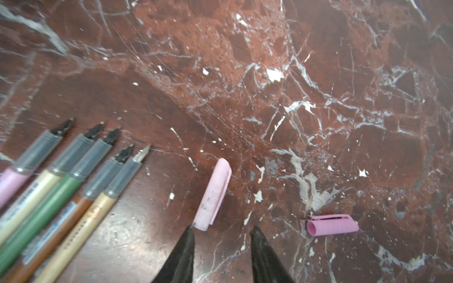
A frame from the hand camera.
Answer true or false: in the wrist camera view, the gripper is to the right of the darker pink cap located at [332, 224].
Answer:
false
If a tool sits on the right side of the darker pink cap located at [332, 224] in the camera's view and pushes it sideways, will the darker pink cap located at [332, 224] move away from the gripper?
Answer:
no
